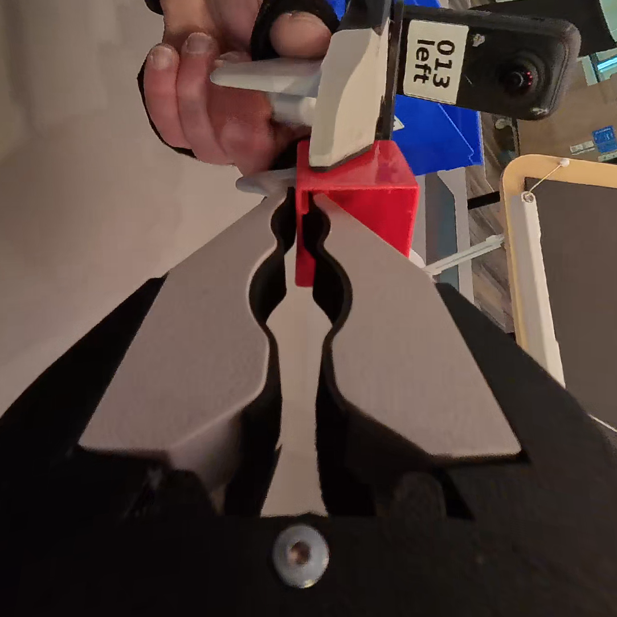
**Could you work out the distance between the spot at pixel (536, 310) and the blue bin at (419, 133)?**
Best guess: 295mm.

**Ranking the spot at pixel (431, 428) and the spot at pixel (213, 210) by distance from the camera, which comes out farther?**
It's the spot at pixel (213, 210).

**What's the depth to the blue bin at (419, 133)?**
It's 588mm away.

